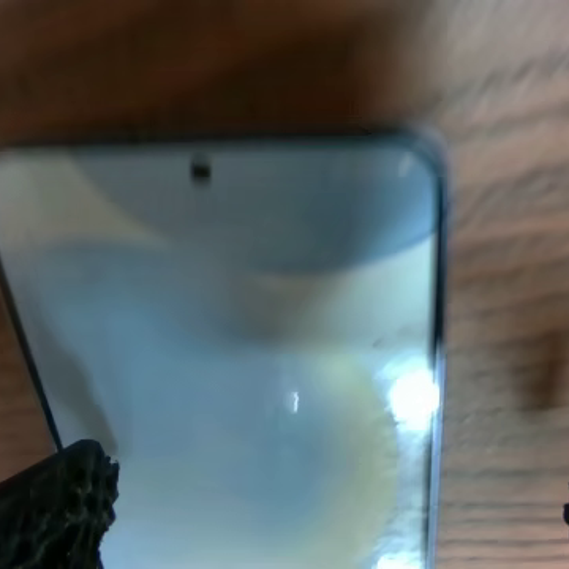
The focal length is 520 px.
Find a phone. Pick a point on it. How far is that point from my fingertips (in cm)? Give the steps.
Where the fingertips would meet: pixel (342, 467), depth ≈ 9.5 cm
Phone: pixel (222, 263), depth ≈ 9.0 cm
Ahead = object depth - fingertip depth = 9.0 - 9.5 = -0.5 cm
Right of the fingertips ≈ -2.1 cm
Down from the fingertips ≈ -3.8 cm
Straight-line distance = √(ahead² + right² + down²) = √((-0.5)² + (-2.1)² + (-3.8)²) = 4.4 cm
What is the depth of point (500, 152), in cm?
8.6
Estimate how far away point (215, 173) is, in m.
0.086
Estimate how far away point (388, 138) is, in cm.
8.5
